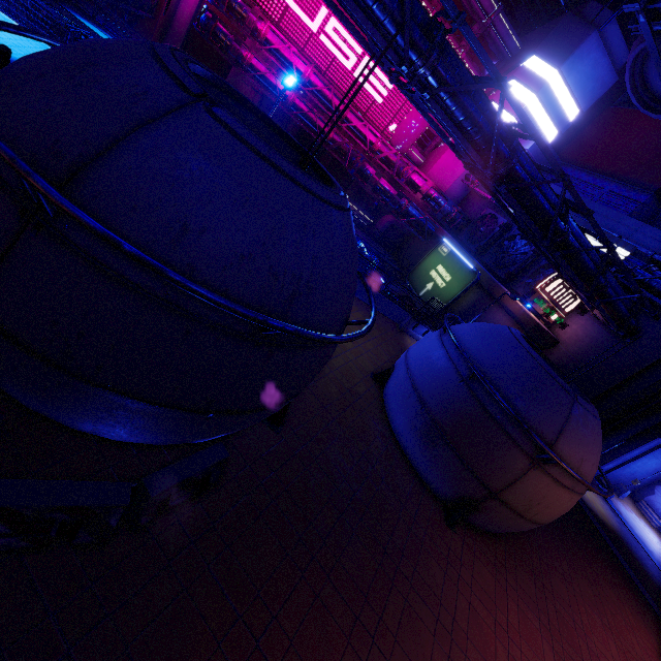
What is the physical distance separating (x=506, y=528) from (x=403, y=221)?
29705mm

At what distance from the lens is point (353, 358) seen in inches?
542

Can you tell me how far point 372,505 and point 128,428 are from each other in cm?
632

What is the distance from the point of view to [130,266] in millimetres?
3863

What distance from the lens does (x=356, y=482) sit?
885 centimetres

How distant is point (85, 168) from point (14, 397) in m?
3.63

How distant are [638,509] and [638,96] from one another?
114 feet

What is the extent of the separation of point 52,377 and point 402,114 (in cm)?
4294

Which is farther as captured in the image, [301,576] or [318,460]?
[318,460]

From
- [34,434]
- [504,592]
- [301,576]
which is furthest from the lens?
[504,592]

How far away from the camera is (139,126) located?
12.8ft

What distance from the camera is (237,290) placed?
4.39 metres

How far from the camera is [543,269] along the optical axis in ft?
88.0

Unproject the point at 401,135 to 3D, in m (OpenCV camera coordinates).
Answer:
(8.25, -22.70, 38.53)

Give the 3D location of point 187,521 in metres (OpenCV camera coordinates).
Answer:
(-2.41, 3.21, 5.57)

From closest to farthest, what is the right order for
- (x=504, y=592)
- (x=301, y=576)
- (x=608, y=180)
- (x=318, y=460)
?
(x=301, y=576)
(x=318, y=460)
(x=504, y=592)
(x=608, y=180)

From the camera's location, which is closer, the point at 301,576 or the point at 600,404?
the point at 301,576

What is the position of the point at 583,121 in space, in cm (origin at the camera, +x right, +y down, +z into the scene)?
(3087, -2557, 4041)

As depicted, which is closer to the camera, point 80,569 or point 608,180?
point 80,569

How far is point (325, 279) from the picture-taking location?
5.44m

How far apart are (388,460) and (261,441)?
4688 millimetres

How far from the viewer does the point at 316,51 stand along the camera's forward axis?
32812 mm

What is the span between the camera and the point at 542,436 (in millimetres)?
9430
